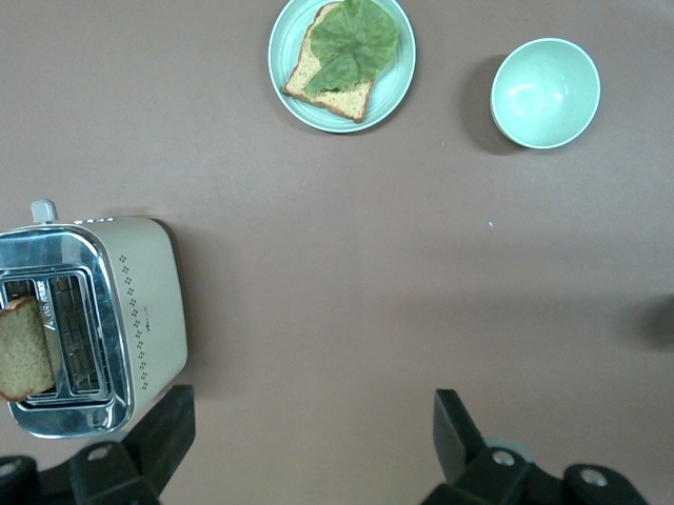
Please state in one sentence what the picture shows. The picture shows a toaster holding a slice of bread, a plate with a green leaf on another slice of bread, and an empty bowl, all on a plain surface with dark gripper fingers at the lower edge.
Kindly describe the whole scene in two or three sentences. A plain greyish-brown surface holds a white and chrome toaster on the left, with a slice of bread in one of its slots. Towards the top are a pale turquoise plate carrying bread topped with a green leaf and, to its right, an empty bowl of a similar colour. Two black gripper fingers reach in from the bottom of the view.
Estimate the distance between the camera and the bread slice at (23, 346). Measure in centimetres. 45.2 cm
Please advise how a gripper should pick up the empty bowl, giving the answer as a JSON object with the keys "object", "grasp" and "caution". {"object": "empty bowl", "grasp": "Pinch the rim with one finger inside the bowl and the other outside, then lift it straight up.", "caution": "Use gentle, steady force so that the bowl does not slip or tip."}
